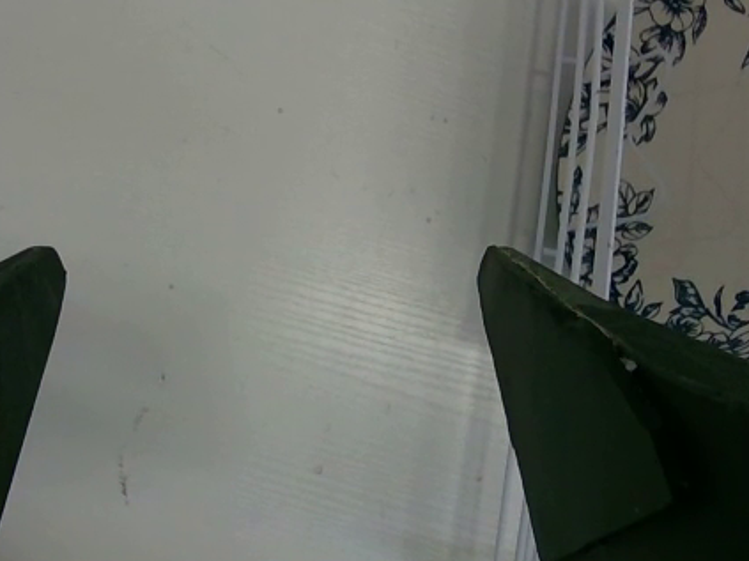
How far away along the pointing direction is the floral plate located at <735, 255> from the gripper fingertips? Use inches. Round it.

That'd be 3 in.

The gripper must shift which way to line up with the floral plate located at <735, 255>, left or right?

The answer is right.

